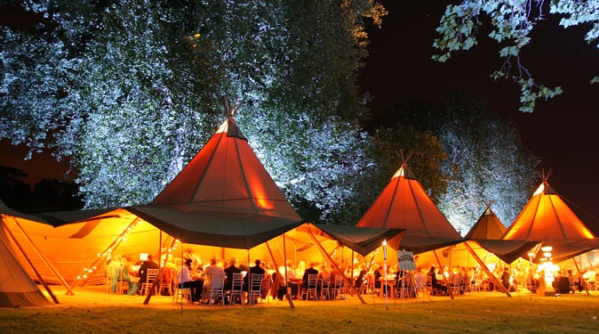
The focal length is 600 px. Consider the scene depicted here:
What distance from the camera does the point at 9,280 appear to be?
1095cm

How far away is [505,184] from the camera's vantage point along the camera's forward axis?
4240 cm

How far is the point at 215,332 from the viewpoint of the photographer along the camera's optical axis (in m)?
8.85

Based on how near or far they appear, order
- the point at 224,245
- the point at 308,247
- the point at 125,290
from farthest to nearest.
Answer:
1. the point at 308,247
2. the point at 125,290
3. the point at 224,245

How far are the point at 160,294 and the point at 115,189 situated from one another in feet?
12.5

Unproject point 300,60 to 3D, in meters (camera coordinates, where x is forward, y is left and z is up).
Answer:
(21.47, -0.05, 3.83)

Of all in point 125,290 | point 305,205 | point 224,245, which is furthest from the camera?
point 305,205

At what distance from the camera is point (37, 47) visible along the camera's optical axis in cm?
1891

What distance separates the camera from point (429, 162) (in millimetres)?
31135

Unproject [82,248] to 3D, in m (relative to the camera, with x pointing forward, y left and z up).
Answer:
(17.94, 6.53, -2.46)

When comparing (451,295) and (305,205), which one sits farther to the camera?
(305,205)

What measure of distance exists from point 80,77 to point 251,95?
5.45 metres

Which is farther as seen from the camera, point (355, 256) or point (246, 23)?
point (355, 256)

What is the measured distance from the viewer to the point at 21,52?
18.9 m

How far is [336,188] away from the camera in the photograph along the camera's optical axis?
23001mm

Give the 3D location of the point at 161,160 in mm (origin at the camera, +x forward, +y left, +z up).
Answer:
(18744, 4334, 195)

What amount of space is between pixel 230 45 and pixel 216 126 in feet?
8.61

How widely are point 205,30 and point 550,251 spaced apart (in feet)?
47.3

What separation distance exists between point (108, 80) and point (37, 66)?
2.72 metres

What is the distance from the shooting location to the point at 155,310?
11.7 m

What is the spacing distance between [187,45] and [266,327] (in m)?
11.5

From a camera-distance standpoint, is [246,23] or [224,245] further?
[246,23]

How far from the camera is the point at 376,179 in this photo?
25.9 m
